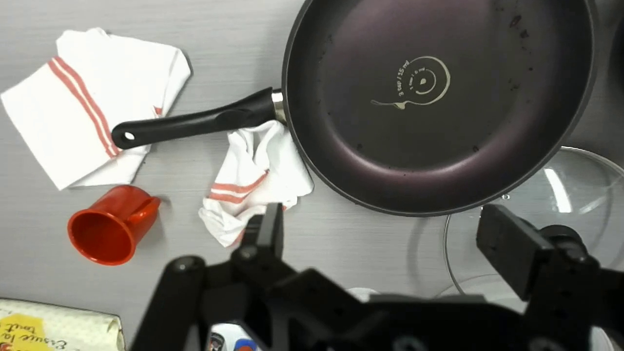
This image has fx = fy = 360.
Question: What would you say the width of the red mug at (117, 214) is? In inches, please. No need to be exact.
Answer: Maybe 3 in.

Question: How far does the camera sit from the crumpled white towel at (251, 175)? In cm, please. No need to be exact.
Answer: Its depth is about 43 cm.

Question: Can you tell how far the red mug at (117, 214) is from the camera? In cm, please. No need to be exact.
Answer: Depth: 47 cm.

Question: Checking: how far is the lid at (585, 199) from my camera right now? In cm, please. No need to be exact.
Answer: The camera is 47 cm from the lid at (585, 199).

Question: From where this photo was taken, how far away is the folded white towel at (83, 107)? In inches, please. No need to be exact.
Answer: 19 in or so.

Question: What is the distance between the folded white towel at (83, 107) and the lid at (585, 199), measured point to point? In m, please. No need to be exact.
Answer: roughly 0.67 m

